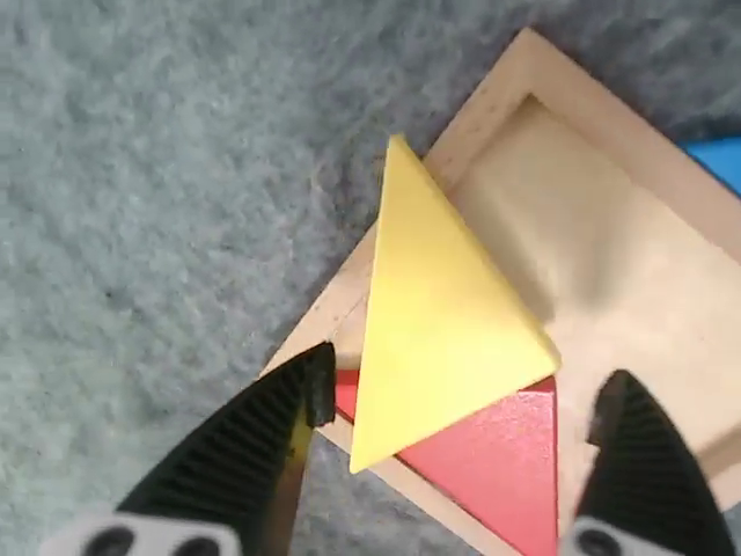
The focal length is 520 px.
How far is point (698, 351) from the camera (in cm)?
13.5
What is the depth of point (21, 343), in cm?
21.9
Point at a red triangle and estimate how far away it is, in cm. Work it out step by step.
Pixel: (492, 460)
Edges: (412, 468), (556, 466)
Span in pixels = √((556 − 412)² + (468 − 466)²) = 144 px
Actual span ≈ 4.4 cm
Depth = focal length × actual span / span in pixels = 520 × 4.4 / 144 = 15.9 cm
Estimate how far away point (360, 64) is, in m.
0.13
